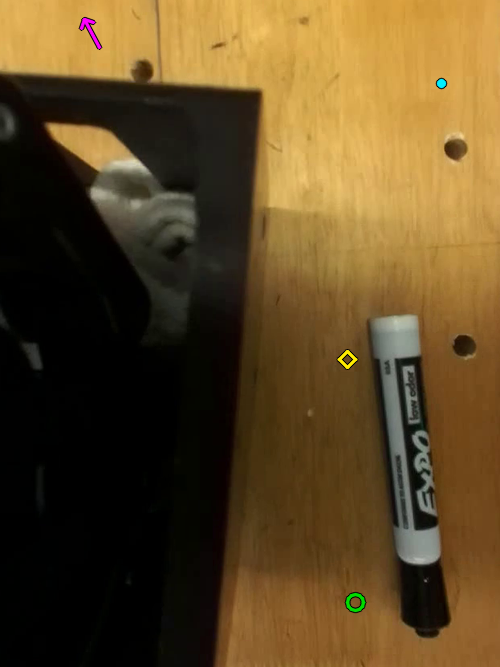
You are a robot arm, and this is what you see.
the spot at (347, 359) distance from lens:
235mm
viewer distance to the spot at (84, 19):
237mm
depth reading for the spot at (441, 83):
233mm
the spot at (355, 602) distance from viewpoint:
236mm
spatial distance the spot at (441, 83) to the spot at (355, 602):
209mm
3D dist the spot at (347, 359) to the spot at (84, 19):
177mm
